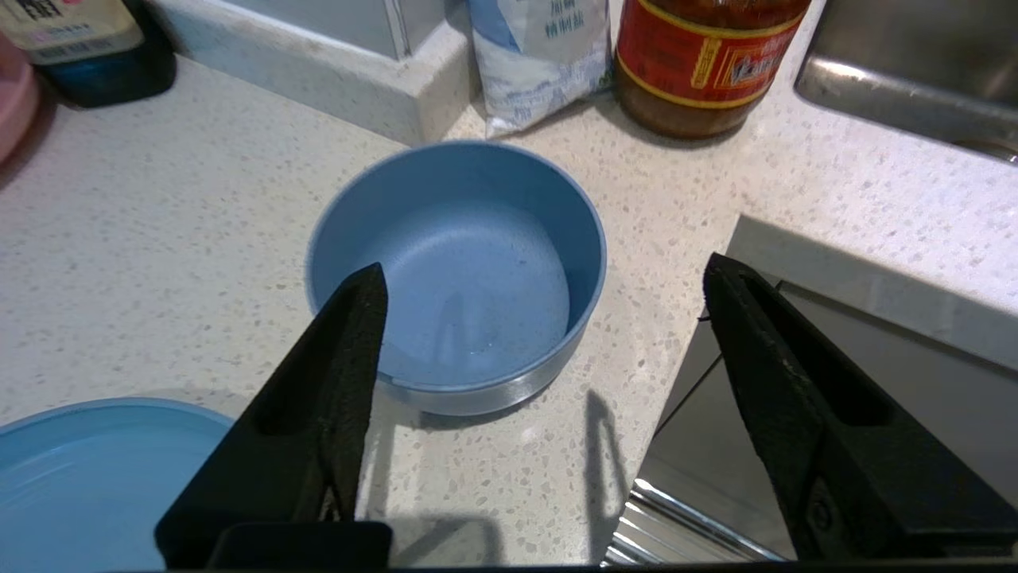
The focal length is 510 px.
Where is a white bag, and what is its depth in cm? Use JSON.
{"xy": [542, 55], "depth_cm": 27.3}
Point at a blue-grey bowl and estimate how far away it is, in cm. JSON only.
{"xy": [454, 271], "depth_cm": 24.9}
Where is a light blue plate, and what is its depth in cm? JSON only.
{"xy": [88, 478], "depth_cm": 20.9}
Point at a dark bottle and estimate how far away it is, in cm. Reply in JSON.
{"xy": [88, 48], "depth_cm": 30.3}
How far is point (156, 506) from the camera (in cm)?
20.6
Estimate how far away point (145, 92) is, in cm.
33.4
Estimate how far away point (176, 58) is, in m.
0.358
